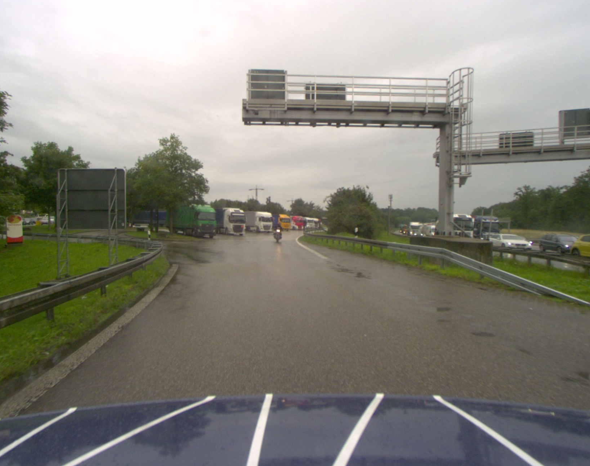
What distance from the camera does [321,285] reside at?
886 cm

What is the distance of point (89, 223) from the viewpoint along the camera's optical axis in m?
11.5

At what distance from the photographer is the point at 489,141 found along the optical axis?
20.8 meters

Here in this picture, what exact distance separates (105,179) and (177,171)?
23589mm

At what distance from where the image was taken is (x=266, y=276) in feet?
35.3

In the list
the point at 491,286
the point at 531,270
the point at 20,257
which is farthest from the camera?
the point at 20,257

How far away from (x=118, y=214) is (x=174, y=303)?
20.6 ft

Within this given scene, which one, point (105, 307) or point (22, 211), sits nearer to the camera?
point (105, 307)

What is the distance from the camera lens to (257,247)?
2396 centimetres

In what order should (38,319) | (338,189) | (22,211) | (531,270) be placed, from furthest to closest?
(338,189) > (531,270) > (22,211) > (38,319)

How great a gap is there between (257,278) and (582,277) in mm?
9800

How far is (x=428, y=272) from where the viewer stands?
1124 cm

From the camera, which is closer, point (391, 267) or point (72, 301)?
point (72, 301)

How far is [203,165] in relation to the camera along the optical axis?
34.6 meters

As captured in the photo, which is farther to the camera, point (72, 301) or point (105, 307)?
point (105, 307)

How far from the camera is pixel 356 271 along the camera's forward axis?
1167 cm

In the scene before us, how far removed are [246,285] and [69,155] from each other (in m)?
45.2

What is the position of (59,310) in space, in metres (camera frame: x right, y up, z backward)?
(-3.42, -1.11, -4.49)

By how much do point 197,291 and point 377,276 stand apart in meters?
5.46

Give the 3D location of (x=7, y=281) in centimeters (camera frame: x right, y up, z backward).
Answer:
(-1618, -273, -1713)

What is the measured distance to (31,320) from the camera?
390 cm

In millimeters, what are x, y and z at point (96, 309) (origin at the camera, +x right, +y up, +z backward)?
(-3902, -1485, -6106)

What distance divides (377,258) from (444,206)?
141 inches
